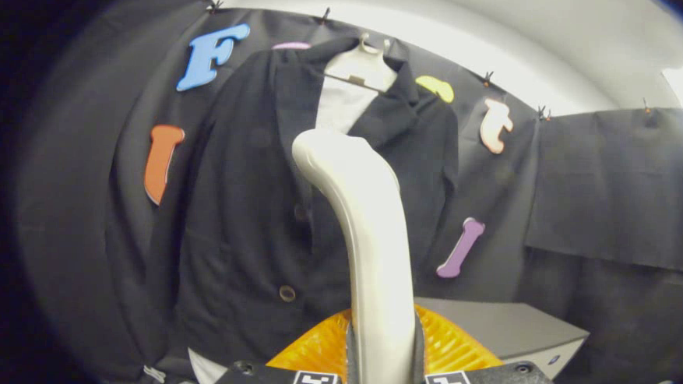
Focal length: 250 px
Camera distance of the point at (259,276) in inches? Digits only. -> 11.5
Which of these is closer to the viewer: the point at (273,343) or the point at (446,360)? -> point at (446,360)
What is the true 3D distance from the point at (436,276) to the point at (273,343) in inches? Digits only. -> 30.1
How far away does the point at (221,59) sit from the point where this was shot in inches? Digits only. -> 30.8
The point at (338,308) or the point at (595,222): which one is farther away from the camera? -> point at (595,222)
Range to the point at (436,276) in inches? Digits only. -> 34.3
